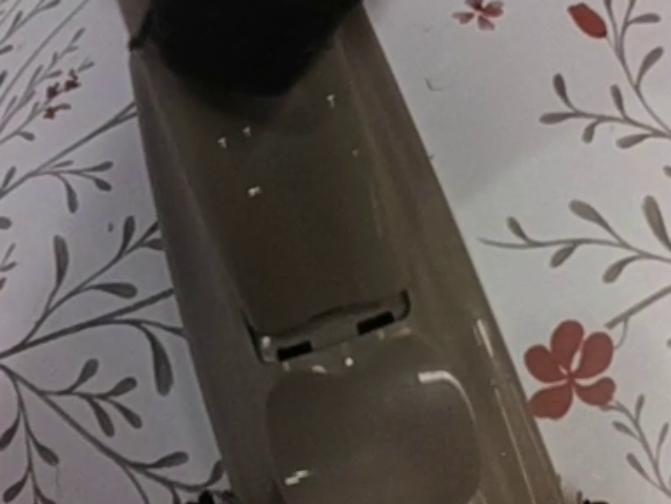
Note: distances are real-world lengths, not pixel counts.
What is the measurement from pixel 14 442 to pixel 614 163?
13.8cm

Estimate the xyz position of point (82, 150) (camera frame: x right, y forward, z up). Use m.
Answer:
(-0.058, 0.126, 0.022)

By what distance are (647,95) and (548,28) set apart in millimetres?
27

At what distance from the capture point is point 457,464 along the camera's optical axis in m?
0.080

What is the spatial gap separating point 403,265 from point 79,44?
10.4 cm

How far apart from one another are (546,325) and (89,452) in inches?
3.61

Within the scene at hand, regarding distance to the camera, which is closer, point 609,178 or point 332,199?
point 332,199

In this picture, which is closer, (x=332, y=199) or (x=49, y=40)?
(x=332, y=199)

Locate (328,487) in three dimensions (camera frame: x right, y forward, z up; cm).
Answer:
(-0.1, 8.1, -3.4)

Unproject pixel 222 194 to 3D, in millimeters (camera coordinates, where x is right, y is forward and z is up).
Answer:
(-16, 80, 8)

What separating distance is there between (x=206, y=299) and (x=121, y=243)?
38mm

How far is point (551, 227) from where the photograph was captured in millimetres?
109

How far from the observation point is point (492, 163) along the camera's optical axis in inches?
4.50

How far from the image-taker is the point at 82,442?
108 mm

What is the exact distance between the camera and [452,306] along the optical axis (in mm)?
88

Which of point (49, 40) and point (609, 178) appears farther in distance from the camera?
point (49, 40)

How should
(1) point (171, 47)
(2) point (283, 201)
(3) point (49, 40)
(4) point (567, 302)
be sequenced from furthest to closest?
(3) point (49, 40) > (4) point (567, 302) > (2) point (283, 201) > (1) point (171, 47)

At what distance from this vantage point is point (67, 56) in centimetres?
13.4

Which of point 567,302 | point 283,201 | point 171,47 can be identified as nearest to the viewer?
point 171,47

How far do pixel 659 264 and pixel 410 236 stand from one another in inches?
2.15

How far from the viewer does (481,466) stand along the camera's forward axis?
0.080 m

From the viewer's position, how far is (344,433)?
8.3 centimetres

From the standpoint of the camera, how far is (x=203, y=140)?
78mm
